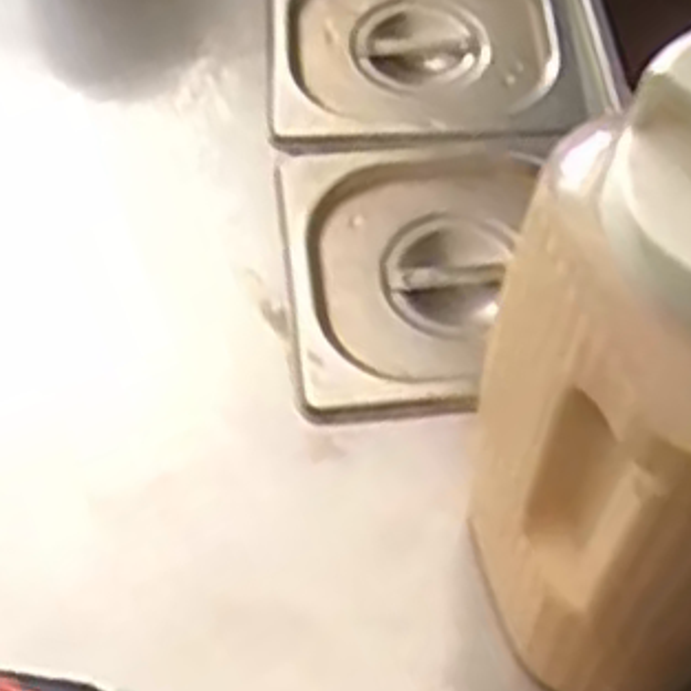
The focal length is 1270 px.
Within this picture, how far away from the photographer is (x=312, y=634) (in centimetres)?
54.4

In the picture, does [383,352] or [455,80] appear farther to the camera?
[455,80]

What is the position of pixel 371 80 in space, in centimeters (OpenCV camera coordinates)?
(1.5, -15.2, 73.5)

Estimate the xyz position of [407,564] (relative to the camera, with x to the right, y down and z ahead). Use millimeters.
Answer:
(27, 96, 553)

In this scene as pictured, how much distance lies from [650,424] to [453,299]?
0.29 metres

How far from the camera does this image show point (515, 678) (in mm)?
528

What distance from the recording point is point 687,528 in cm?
38.7

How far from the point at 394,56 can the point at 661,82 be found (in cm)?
40.8

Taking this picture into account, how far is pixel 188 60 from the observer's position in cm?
86.6

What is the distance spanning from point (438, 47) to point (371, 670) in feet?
1.23

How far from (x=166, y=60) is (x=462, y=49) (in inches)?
8.93

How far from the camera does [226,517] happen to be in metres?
0.57

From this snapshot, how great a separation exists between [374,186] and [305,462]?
0.17 meters

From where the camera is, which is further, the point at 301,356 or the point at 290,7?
the point at 290,7

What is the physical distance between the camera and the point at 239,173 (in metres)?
0.67

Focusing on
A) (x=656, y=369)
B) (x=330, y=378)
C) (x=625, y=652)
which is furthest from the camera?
(x=330, y=378)

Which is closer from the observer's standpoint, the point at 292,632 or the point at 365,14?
the point at 292,632

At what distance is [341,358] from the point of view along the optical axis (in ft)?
2.00

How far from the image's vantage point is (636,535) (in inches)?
15.73

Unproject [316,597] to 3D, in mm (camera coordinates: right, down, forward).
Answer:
(-13, 110, 551)

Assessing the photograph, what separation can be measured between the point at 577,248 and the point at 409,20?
0.41 metres

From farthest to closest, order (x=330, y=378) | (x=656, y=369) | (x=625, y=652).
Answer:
(x=330, y=378)
(x=625, y=652)
(x=656, y=369)

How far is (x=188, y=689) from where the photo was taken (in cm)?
53.7
